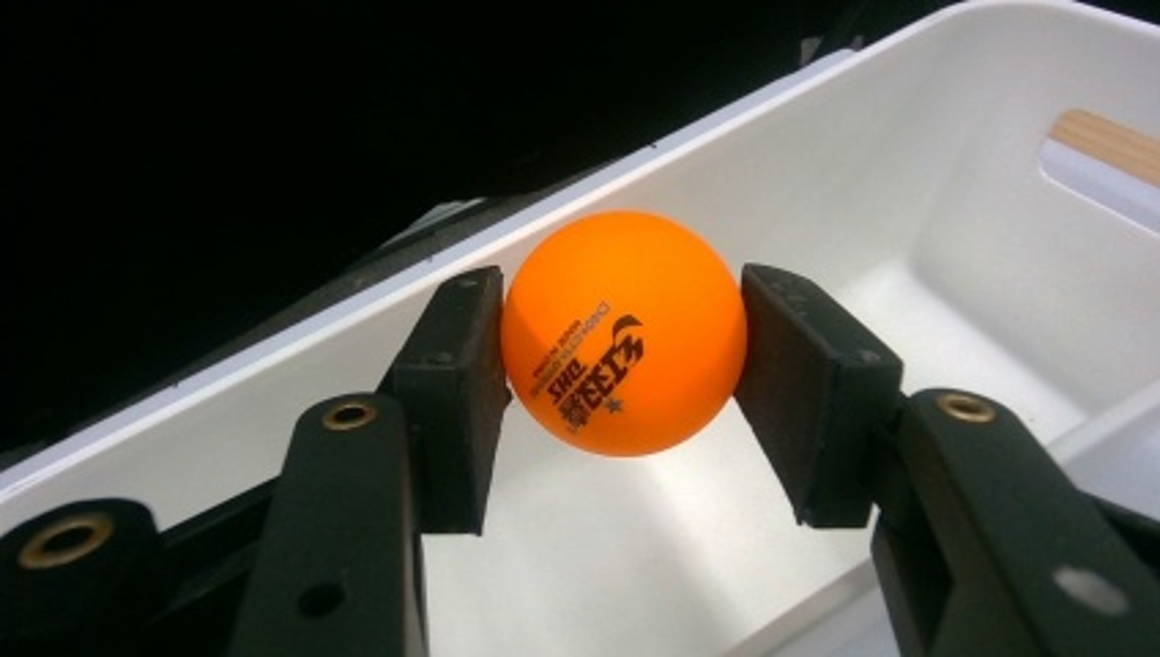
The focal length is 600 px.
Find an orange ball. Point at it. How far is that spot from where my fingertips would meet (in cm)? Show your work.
Where the fingertips would meet: at (626, 362), depth ≈ 11.2 cm
Orange ball: at (622, 327), depth ≈ 8.8 cm
Ahead = object depth - fingertip depth = 8.8 - 11.2 = -2.4 cm
Right of the fingertips ≈ -0.2 cm
Down from the fingertips ≈ -0.7 cm
Straight-line distance = √(ahead² + right² + down²) = √((-2.4)² + (-0.2)² + (-0.7)²) = 2.5 cm
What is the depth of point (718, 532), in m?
0.188
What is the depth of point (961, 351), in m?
0.204
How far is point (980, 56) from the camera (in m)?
0.162
